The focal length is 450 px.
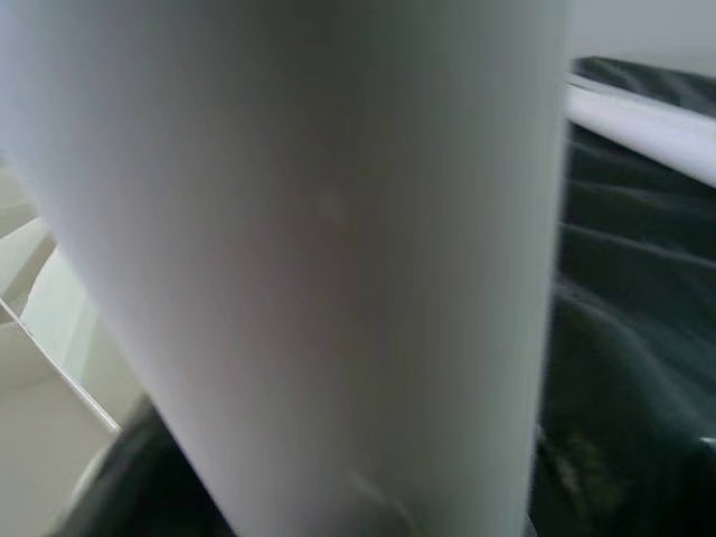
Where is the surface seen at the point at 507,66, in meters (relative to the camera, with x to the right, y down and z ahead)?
(0.020, -0.026, 0.061)

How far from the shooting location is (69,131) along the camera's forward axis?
52 millimetres

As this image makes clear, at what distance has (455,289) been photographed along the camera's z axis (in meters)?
0.059

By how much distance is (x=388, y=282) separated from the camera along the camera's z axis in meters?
0.054

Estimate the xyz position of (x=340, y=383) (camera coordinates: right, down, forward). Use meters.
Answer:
(-0.002, 0.015, 0.055)

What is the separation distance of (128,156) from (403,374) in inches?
1.61

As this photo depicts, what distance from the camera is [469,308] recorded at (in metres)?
0.061

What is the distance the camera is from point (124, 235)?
0.055 m

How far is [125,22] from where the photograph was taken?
4.6 cm

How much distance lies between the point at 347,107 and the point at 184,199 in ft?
0.068

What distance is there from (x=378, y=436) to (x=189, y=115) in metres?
0.044

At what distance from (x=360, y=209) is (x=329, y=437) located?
1.12 inches

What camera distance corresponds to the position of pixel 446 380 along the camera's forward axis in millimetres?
60

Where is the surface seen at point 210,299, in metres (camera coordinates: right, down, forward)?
(-0.017, 0.004, 0.053)

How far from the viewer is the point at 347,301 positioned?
5.3 centimetres

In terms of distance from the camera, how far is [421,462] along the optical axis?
0.060 m

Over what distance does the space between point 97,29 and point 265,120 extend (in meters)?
0.019
